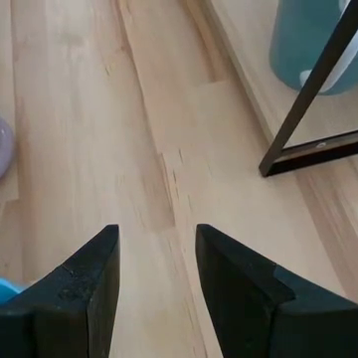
* **the white mug @ (296, 50) distance from viewpoint:** 25.3cm
* **depth at the spot at pixel (101, 43):** 36.6cm
* **the spot at pixel (250, 187) distance from viewpoint:** 29.7cm
* **estimated depth of the spot at pixel (256, 205):** 29.1cm
